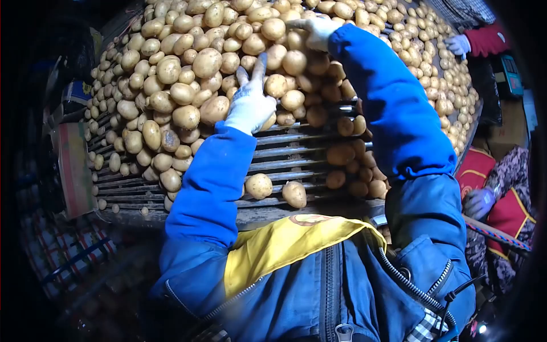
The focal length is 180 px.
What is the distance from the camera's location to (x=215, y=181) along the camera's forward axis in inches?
10.03

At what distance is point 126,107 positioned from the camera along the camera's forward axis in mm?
296

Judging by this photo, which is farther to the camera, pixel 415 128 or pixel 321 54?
pixel 321 54

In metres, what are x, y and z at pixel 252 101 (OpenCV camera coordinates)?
(-0.040, -0.120, 0.282)

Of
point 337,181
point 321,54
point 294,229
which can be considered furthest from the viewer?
point 337,181

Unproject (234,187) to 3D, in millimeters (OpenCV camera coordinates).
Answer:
(-68, 27, 282)

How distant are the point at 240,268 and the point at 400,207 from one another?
0.204 meters

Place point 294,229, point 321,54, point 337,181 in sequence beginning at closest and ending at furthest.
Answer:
point 294,229
point 321,54
point 337,181

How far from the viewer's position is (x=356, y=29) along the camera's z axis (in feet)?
0.607

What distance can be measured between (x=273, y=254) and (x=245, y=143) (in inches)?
6.98

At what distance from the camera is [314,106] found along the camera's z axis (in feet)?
1.221

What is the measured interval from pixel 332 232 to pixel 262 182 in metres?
0.241

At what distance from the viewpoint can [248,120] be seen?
11.19 inches

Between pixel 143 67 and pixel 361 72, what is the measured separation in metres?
0.450

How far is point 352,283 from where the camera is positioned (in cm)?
11.3

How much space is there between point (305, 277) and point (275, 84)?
1.035ft

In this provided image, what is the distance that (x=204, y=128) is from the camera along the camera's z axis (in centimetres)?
39.8

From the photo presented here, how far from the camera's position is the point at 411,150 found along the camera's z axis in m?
0.162

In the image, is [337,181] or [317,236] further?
[337,181]

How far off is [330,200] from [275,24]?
43.6 cm

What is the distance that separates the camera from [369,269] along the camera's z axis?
0.121 metres

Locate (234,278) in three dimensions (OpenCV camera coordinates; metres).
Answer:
(-0.046, 0.120, 0.166)
